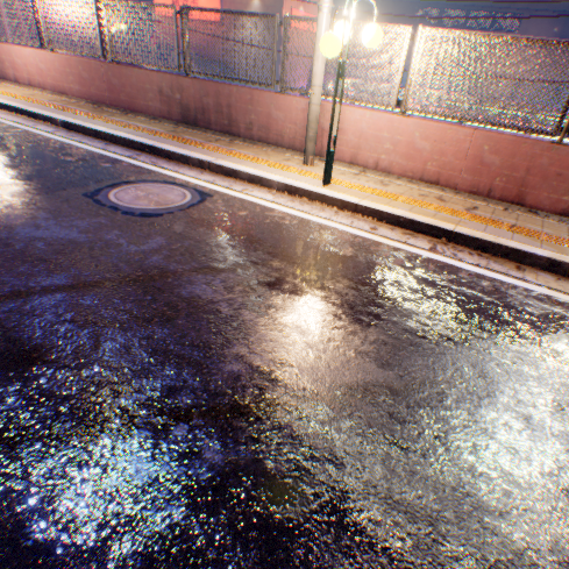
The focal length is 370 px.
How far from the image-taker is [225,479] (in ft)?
6.15

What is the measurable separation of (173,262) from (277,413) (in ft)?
6.89

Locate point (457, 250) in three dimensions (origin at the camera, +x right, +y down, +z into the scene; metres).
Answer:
(2.22, -0.43, 4.59)

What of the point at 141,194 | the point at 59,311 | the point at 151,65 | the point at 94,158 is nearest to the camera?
the point at 59,311

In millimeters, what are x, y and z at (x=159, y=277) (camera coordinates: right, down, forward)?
(-1120, -61, 3510)

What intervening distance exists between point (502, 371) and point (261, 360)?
1823mm

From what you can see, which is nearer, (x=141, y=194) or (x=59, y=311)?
(x=59, y=311)

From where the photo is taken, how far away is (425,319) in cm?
323

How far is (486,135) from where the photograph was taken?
5685 millimetres

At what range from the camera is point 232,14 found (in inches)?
288

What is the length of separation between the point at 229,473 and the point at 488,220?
489 cm

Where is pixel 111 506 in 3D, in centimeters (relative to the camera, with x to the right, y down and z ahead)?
(-78, 101, 175)

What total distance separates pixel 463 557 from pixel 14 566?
1875 millimetres

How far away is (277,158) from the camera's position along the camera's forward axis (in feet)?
23.5

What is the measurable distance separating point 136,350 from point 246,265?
1.49 m

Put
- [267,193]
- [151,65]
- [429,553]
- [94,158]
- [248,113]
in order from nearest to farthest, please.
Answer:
[429,553]
[267,193]
[94,158]
[248,113]
[151,65]

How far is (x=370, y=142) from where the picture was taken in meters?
6.76

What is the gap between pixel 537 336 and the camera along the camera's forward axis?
123 inches

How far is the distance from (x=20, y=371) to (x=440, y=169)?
6300mm

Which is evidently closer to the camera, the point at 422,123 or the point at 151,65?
the point at 422,123

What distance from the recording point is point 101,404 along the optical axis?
2.24m

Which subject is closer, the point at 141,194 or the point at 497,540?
the point at 497,540

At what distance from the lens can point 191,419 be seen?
218cm
